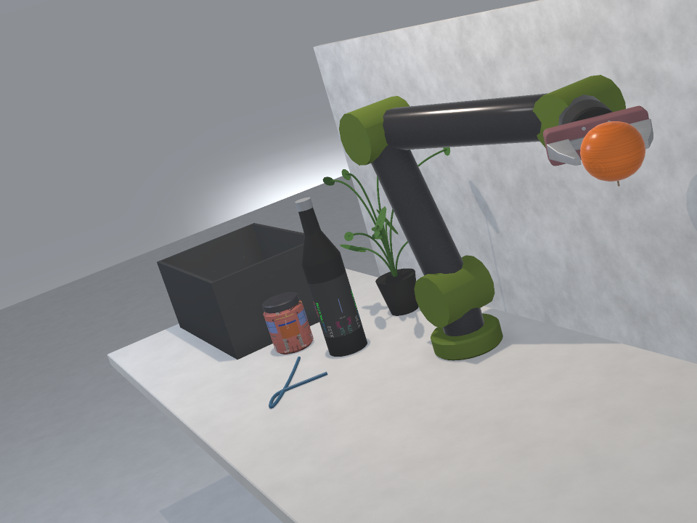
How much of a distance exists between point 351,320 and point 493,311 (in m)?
0.268

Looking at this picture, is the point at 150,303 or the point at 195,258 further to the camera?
the point at 150,303

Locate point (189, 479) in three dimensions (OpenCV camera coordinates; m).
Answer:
(-0.495, 0.680, 2.923)

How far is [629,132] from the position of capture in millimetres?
1141

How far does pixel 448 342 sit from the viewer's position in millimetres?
1589

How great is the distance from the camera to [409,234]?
5.231ft

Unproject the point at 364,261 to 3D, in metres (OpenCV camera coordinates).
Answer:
(0.078, -0.002, 4.692)

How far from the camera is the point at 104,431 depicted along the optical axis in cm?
351.9

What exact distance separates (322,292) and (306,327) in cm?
15.3

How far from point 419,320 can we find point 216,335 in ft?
1.467

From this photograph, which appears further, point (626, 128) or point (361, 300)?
point (361, 300)

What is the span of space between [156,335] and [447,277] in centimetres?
93.0

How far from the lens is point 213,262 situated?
2.258 m

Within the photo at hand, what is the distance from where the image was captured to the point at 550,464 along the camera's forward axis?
3.934 ft

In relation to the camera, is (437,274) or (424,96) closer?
(437,274)

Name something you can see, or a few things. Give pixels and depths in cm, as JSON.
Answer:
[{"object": "jar", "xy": [287, 323], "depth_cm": 183.3}]

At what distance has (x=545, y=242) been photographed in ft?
5.971

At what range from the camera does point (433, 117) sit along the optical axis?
4.969ft
